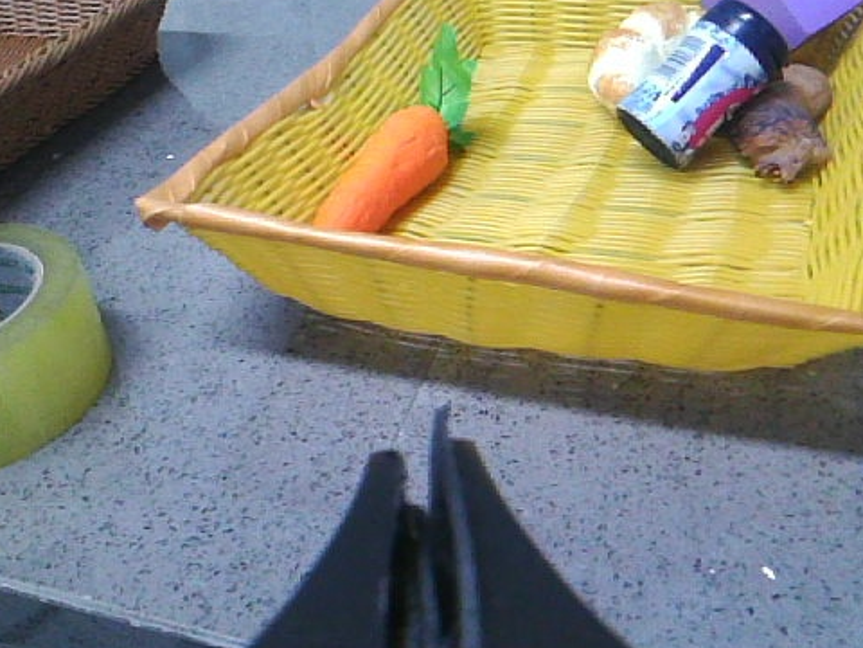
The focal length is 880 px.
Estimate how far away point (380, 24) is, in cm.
52.9
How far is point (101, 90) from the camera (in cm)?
61.1
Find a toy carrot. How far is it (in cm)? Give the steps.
Position in the image: (403, 157)
Edge pixels: (382, 125), (444, 168)
Apparent size = sqrt((444 - 382)^2 + (168 - 125)^2) = 75 px
Actual size ≈ 3.9 cm
Distance = focal length * actual size / apparent size = 880 * 3.9 / 75 = 45.8 cm
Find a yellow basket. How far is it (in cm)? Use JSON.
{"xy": [560, 240], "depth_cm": 42.7}
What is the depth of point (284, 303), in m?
0.415
